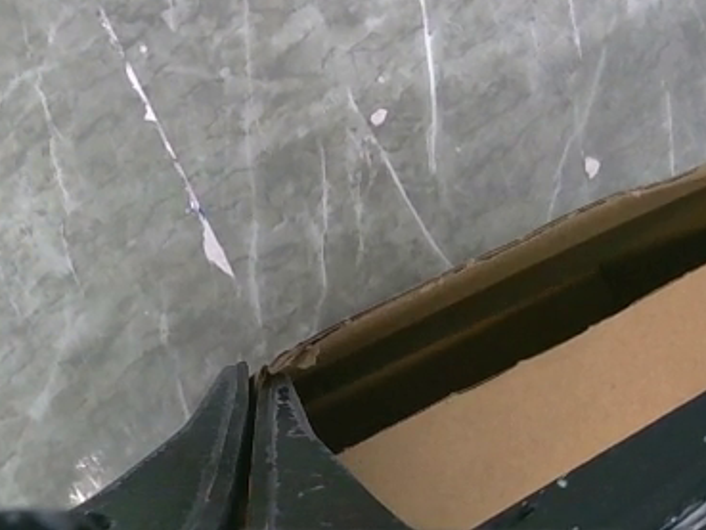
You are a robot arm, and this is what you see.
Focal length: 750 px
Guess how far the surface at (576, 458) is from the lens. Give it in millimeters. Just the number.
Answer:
178
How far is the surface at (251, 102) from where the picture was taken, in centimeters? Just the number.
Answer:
28.9
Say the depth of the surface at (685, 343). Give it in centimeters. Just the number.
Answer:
19.2
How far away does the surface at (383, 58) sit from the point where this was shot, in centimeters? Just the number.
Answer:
31.2
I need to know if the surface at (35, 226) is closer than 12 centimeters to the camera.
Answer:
No.
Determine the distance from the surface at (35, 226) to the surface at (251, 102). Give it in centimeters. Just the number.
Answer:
9.4
